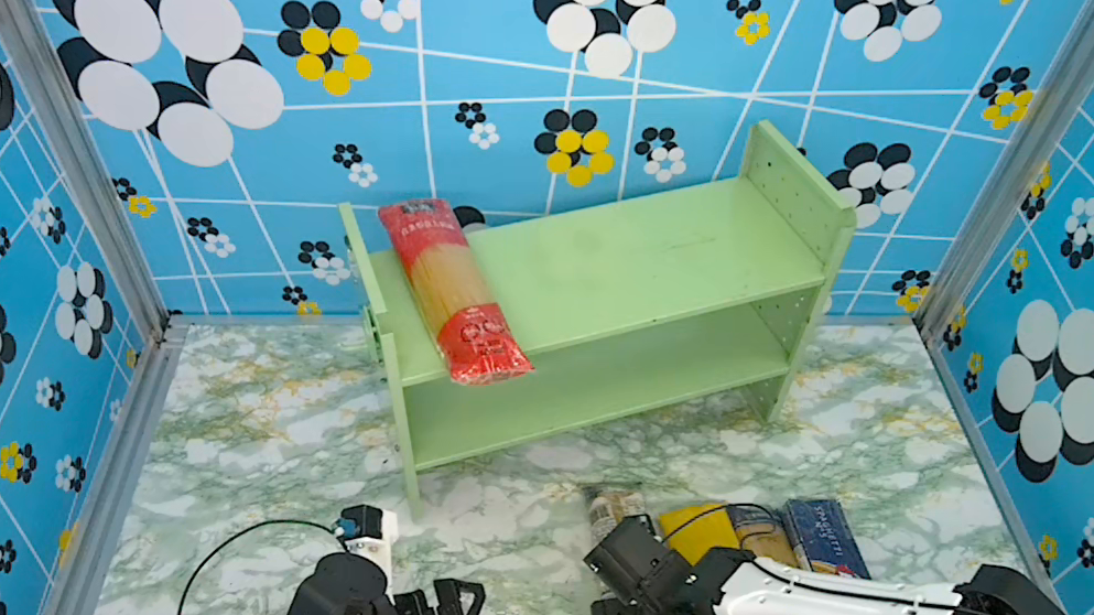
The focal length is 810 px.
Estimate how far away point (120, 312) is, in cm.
118.6
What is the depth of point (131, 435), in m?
1.131
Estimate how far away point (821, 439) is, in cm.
108.9
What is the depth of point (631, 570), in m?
0.728
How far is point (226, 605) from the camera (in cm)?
94.1
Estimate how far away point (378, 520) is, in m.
0.737
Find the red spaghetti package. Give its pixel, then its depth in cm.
(479, 342), 76.4 cm
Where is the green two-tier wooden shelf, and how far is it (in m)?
(682, 298), 0.873 m
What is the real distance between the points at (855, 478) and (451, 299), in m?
0.595
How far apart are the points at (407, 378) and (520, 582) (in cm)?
31.0
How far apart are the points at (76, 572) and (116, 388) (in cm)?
27.7
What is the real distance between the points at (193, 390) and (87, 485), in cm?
18.6
